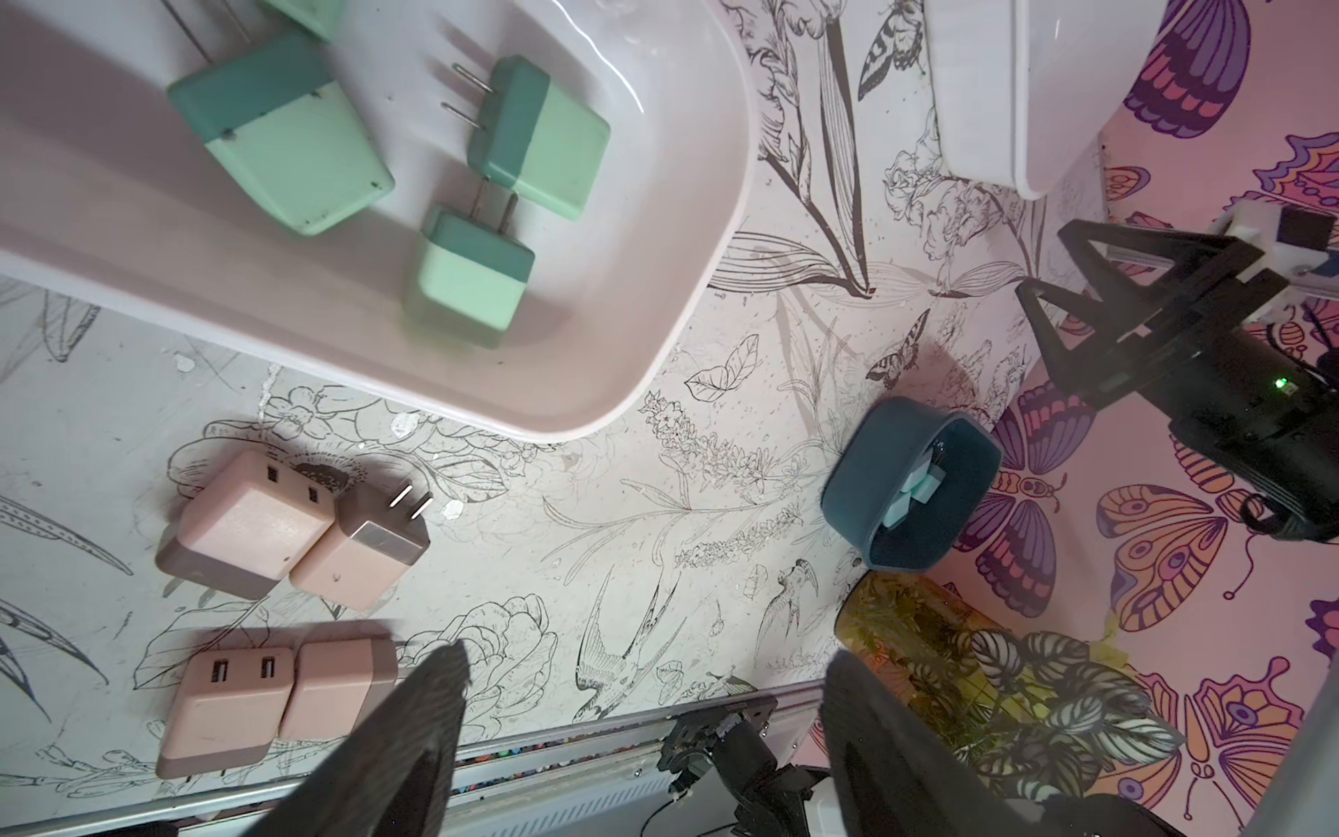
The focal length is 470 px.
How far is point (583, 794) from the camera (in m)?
0.460
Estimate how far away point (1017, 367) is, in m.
0.647
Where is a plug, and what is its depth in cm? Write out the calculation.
Pixel: (374, 545)
Opposite edges: (336, 523), (407, 569)
Size in the image = √((407 − 336)² + (569 − 523)²) = 85 px
True size ≈ 3.9 cm
Depth = focal length × true size ÷ size in the image = 470 × 3.9 ÷ 85 = 21.6 cm
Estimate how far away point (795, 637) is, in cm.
60.3
